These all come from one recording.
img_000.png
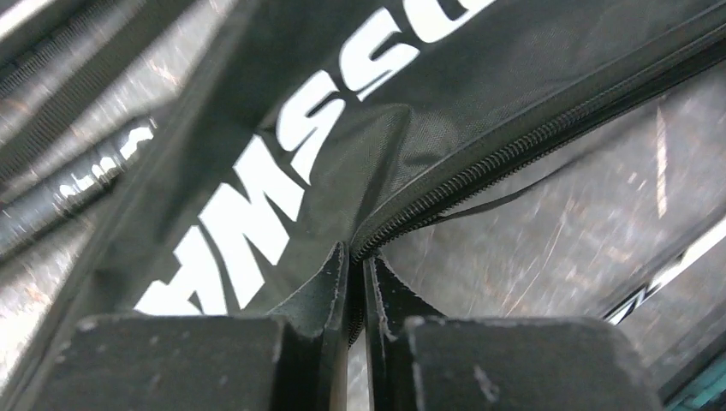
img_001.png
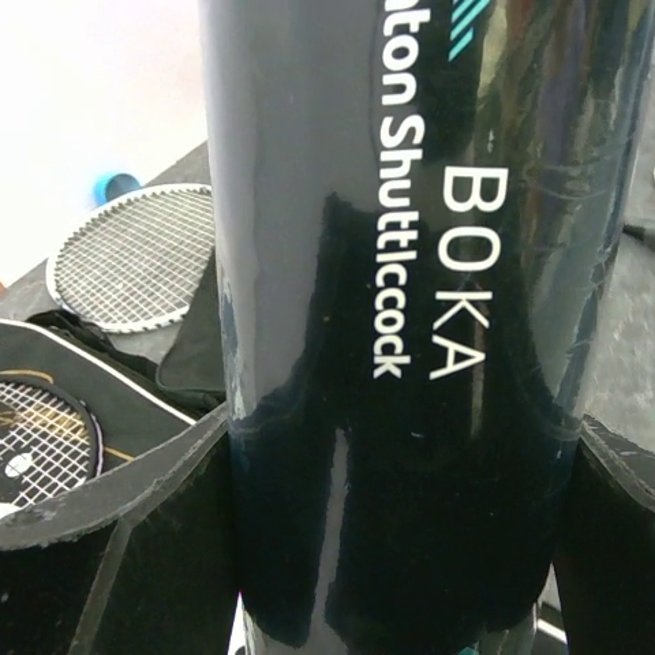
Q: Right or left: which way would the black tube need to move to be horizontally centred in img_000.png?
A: right
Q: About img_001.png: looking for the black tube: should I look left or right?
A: right
